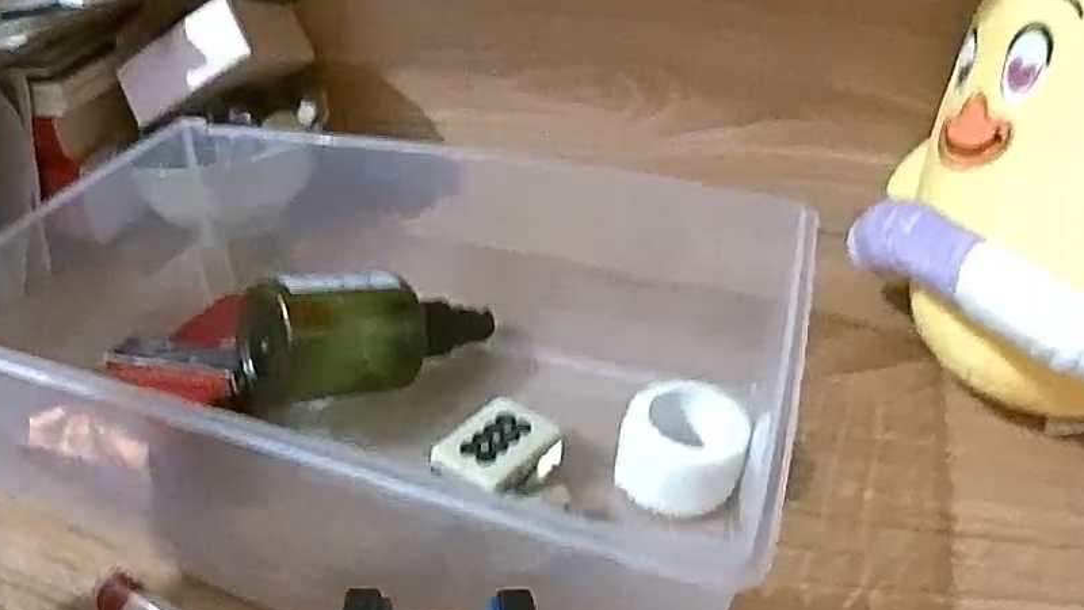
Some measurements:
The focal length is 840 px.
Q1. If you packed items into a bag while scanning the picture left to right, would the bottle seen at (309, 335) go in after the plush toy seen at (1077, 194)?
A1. no

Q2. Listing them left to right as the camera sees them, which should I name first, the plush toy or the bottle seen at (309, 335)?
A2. the bottle

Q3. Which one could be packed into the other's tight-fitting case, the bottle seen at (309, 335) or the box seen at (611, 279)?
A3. the bottle

